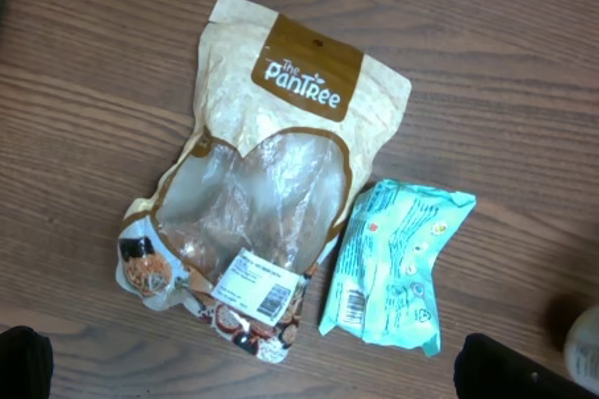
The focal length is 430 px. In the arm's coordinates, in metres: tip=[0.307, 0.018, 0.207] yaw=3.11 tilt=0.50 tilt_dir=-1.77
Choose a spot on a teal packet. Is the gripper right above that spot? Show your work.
Teal packet: at (409, 217)
Going straight down, the gripper lands at: (221, 263)
Gap right in the image ≈ 0.124 m
Gap up in the image ≈ 0.031 m
Image right, in the arm's axes = (cos(yaw), sin(yaw)) = (cos(3.11), sin(3.11)) = (-1.000, 0.032)
Image up, in the arm's axes = (-sin(yaw), cos(yaw)) = (-0.032, -1.000)
Move = gap right * image right + gap up * image up = 0.124 * (-1.000, 0.032) + 0.031 * (-0.032, -1.000) = (-0.125, -0.027) m
Target = tip + move = (0.307, 0.018) + (-0.125, -0.027) = (0.182, -0.009) m
Length of the move = sqrt((-0.125)^2 + (-0.027)^2) = 0.128 m
Lined up (within 0.02 m)? 0.128 >= 0.02, so no
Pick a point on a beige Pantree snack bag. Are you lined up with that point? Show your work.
Beige Pantree snack bag: at (226, 239)
Going straight down, the gripper lands at: (221, 263)
Gap right in the image ≈ 0.004 m
Gap up in the image ≈ 0.015 m
Image right, in the arm's axes = (cos(yaw), sin(yaw)) = (cos(3.11), sin(3.11)) = (-1.000, 0.032)
Image up, in the arm's axes = (-sin(yaw), cos(yaw)) = (-0.032, -1.000)
Move = gap right * image right + gap up * image up = 0.004 * (-1.000, 0.032) + 0.015 * (-0.032, -1.000) = (-0.004, -0.015) m
Target = tip + move = (0.307, 0.018) + (-0.004, -0.015) = (0.303, 0.003) m
Length of the move = sqrt((-0.004)^2 + (-0.015)^2) = 0.016 m
Lined up (within 0.02 m)? 0.016 < 0.02, so yes
